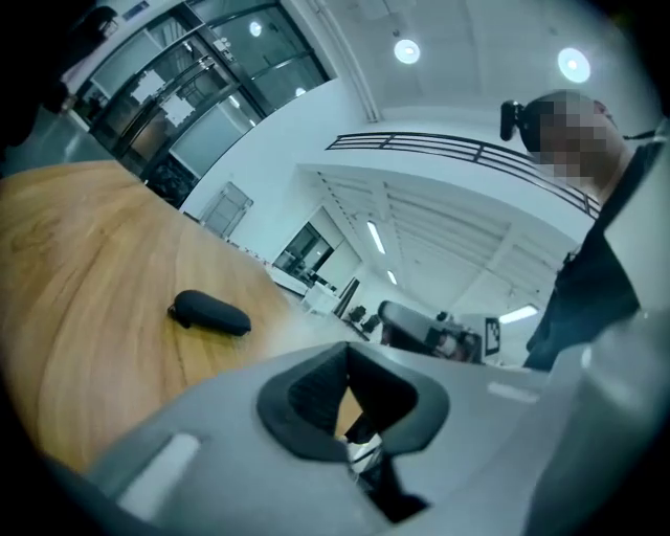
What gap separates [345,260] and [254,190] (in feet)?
11.075

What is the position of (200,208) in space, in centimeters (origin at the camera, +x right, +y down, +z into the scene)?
(-240.5, -93.9, 205.6)

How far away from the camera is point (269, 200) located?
2.792m

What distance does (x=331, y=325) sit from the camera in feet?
13.512

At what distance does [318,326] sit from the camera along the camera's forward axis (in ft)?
11.871

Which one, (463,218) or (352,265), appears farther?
(352,265)

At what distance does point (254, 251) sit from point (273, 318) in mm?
3056

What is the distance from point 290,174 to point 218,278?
3.072 m

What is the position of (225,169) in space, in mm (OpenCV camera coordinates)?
(-1967, -1605, 2056)

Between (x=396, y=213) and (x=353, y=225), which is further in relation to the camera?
(x=353, y=225)

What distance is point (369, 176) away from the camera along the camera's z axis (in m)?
1.919

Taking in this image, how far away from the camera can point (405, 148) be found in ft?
6.085

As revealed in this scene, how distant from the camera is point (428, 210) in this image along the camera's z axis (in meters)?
1.960

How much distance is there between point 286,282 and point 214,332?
3.815m

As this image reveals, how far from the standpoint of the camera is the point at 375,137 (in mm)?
2331

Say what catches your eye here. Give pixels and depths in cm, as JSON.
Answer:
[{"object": "case", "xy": [209, 313], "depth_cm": 22.3}]

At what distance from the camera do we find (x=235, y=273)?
53.4 cm

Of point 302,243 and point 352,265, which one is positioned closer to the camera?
point 302,243
